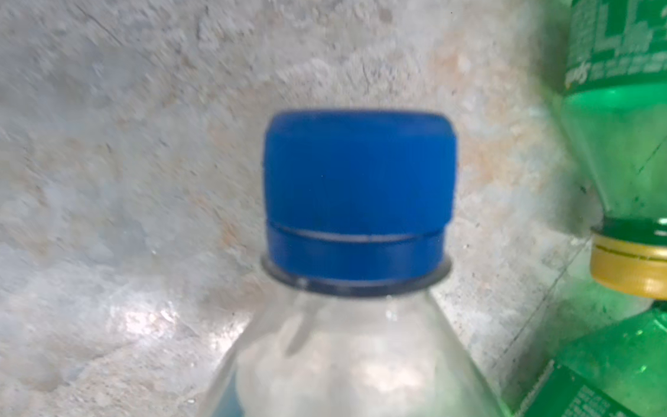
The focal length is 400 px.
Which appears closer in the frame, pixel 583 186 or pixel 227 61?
pixel 227 61

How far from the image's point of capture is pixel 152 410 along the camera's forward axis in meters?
0.153

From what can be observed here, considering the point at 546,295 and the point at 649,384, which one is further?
the point at 546,295

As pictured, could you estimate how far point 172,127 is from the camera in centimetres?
14.0

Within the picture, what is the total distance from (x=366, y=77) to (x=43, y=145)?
0.369 feet

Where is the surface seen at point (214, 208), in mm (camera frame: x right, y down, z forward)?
(-43, 0, 146)

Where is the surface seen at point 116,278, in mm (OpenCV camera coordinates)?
(-78, 24, 145)

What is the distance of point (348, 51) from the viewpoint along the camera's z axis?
0.475 ft

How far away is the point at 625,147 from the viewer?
122mm

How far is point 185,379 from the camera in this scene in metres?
0.153

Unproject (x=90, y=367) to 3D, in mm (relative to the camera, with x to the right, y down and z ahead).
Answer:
(-90, 56, 148)

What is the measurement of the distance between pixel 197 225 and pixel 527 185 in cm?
13.1

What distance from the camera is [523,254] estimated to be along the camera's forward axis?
165 mm

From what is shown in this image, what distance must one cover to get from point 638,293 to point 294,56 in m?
0.140

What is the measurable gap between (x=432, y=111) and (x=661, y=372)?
0.384 feet

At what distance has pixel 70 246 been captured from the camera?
141mm

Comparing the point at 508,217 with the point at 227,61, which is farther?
the point at 508,217

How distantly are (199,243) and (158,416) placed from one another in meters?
0.066

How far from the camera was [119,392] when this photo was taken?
0.493 feet

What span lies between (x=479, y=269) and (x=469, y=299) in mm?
13

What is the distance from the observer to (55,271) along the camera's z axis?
0.465ft
